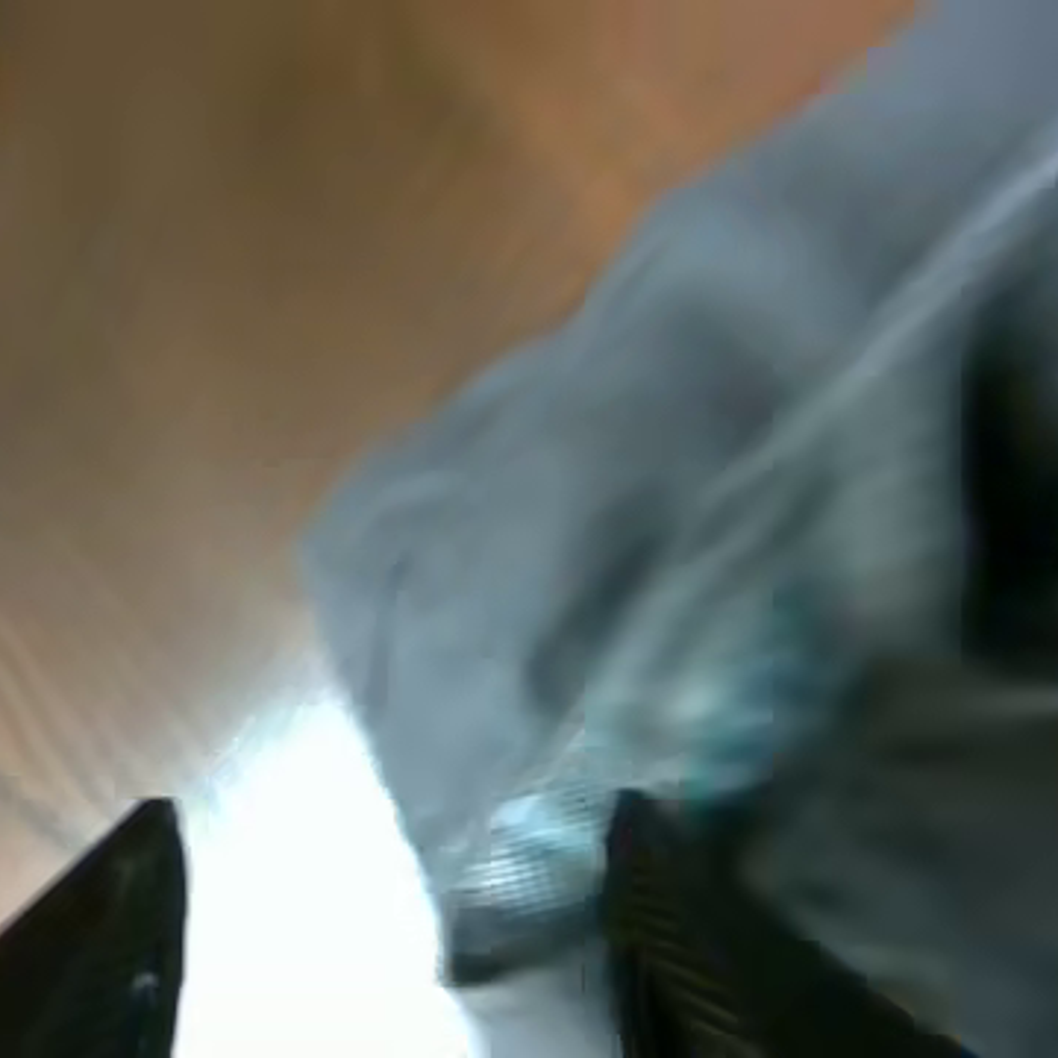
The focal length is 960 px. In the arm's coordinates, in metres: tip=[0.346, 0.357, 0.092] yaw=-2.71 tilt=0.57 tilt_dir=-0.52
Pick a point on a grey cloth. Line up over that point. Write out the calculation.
Grey cloth: pixel (930, 386)
Where the gripper would land: (567, 716)
Error right in the picture ≈ 0.063 m
Error up in the picture ≈ 0.060 m
Picture right, in the arm's axes = (cos(yaw), sin(yaw)) = (cos(-2.71), sin(-2.71)) = (-0.908, -0.418)
Picture up, in the arm's axes = (-sin(yaw), cos(yaw)) = (0.418, -0.908)
Move = error right * picture right + error up * picture up = 0.063 * (-0.908, -0.418) + 0.060 * (0.418, -0.908) = (-0.032, -0.081) m
Goal = tip + move = (0.346, 0.357) + (-0.032, -0.081) = (0.314, 0.276) m
Distance to move = sqrt((-0.032)^2 + (-0.081)^2) = 0.087 m
Already lined up (within 0.02 m)? 0.087 >= 0.02, so no
